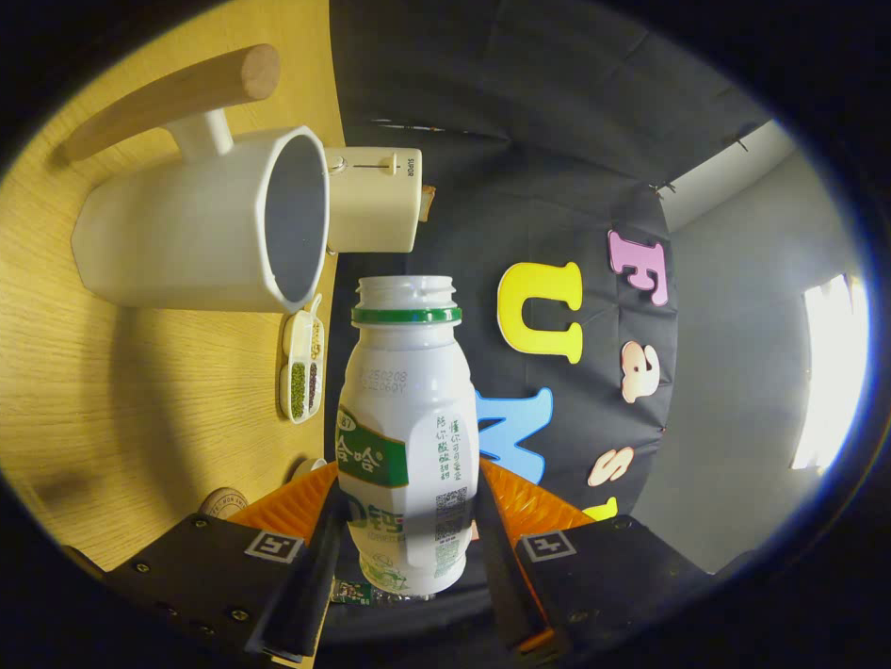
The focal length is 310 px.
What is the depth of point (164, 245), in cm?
8.8
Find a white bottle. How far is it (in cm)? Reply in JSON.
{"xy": [405, 439], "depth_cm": 9.5}
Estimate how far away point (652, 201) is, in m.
1.058
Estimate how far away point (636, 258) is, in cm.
101.2
